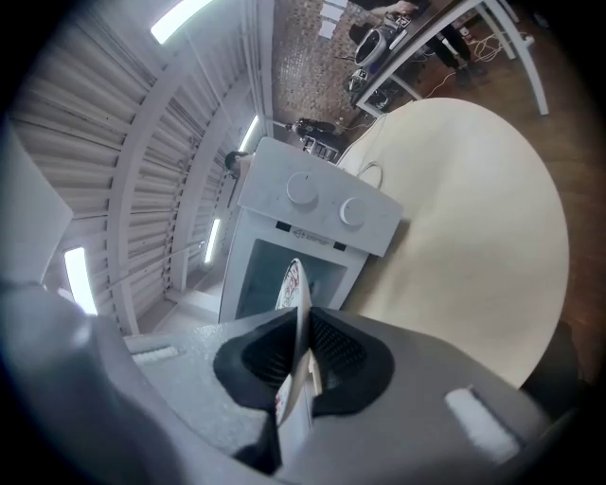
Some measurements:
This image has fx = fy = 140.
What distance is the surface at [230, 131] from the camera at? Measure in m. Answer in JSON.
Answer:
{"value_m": 2.912}
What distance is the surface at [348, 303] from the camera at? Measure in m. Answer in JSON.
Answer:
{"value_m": 0.287}
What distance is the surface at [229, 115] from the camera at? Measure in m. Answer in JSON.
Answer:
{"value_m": 2.136}
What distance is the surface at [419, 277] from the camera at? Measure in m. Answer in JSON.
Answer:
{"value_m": 0.163}
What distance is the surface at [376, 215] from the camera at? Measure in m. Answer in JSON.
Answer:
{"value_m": 0.190}
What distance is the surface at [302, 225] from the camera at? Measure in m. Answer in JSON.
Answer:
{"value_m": 0.180}
